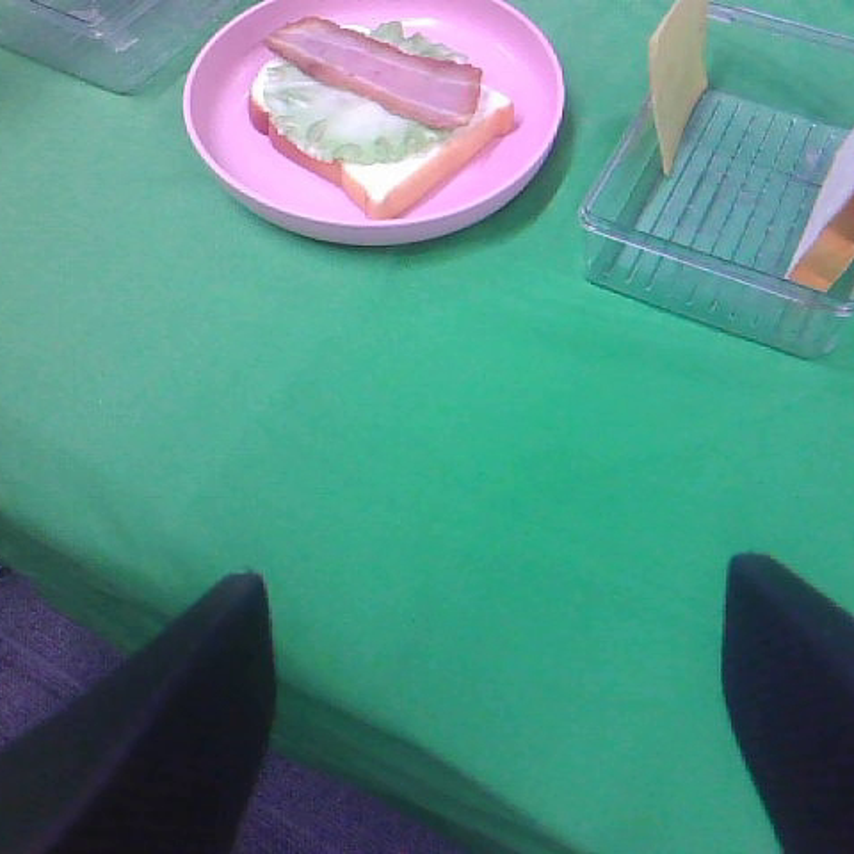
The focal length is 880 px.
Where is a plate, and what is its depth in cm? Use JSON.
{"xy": [515, 57], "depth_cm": 52.6}
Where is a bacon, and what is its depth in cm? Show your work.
Pixel: (427, 89)
Edges: (268, 38), (477, 103)
Size in the image = sqrt((477 - 268)^2 + (103 - 38)^2) = 219 px
Real size: about 12.9 cm
Depth = focal length * real size / size in the image = 880 * 12.9 / 219 = 51.8 cm
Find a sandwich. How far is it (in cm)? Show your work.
Pixel: (381, 111)
Edges: (273, 32), (459, 169)
Size in the image = sqrt((459 - 273)^2 + (169 - 32)^2) = 231 px
Real size: about 13.6 cm
Depth = focal length * real size / size in the image = 880 * 13.6 / 231 = 51.8 cm
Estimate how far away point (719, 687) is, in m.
0.340
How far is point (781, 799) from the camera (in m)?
0.102
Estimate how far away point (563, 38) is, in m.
0.562
